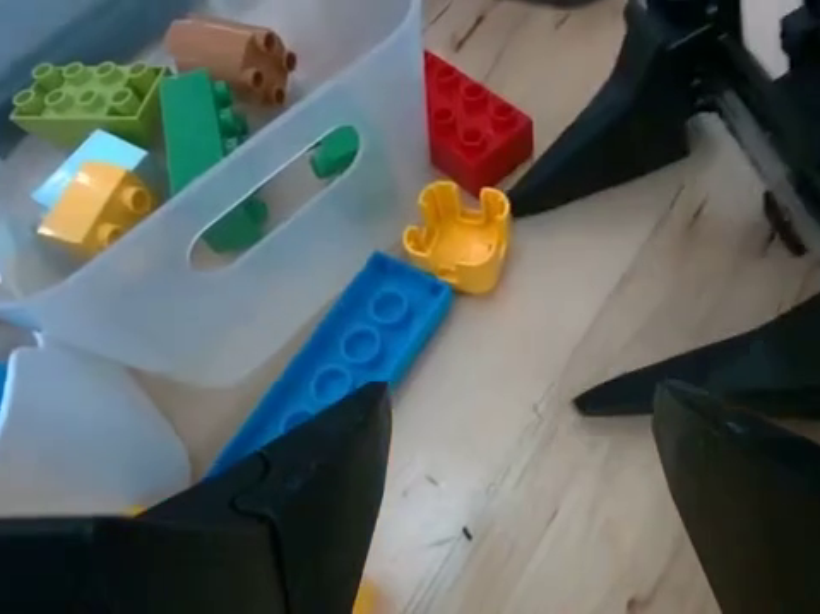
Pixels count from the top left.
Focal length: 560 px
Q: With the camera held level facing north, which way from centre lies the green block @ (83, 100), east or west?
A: west
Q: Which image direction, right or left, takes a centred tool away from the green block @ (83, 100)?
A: right
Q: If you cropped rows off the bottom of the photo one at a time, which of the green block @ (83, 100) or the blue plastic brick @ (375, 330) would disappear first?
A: the blue plastic brick
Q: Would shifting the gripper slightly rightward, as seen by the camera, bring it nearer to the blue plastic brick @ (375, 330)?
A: no
